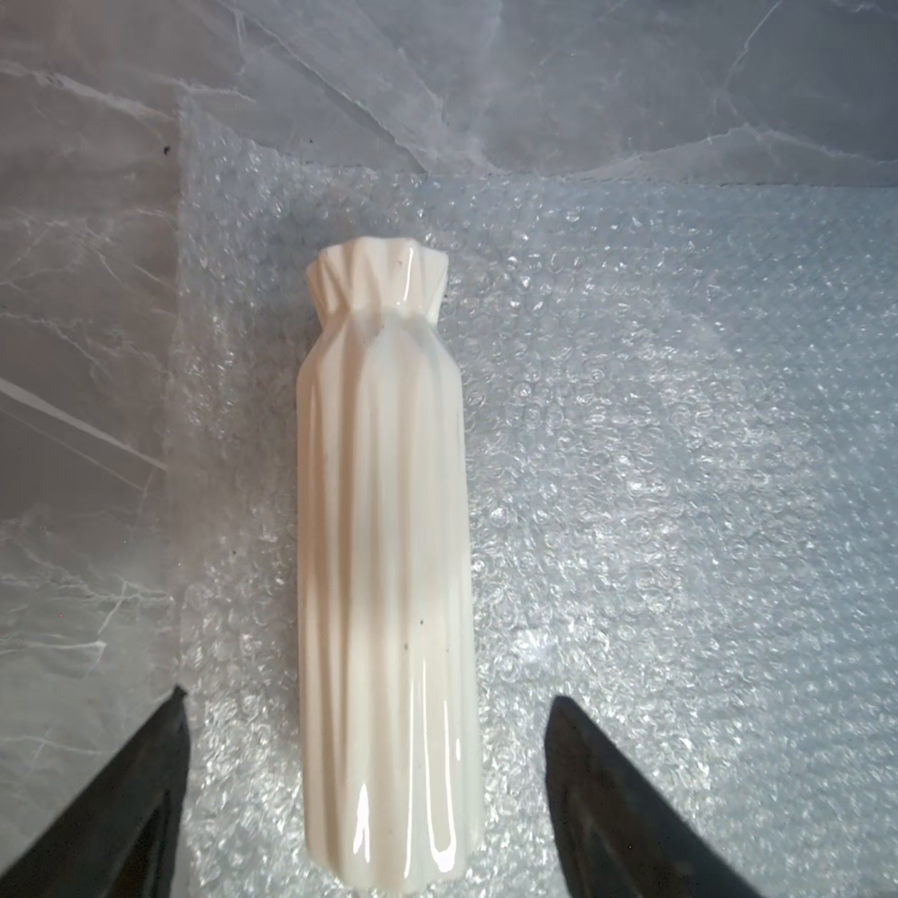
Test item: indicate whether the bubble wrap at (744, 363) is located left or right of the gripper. right
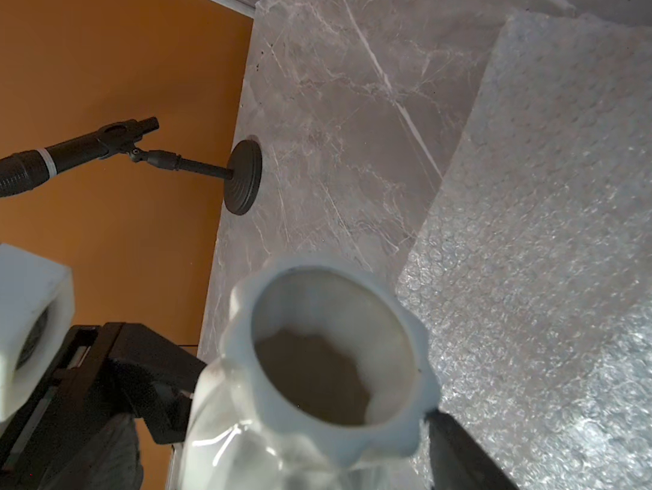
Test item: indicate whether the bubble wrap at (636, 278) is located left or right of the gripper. right
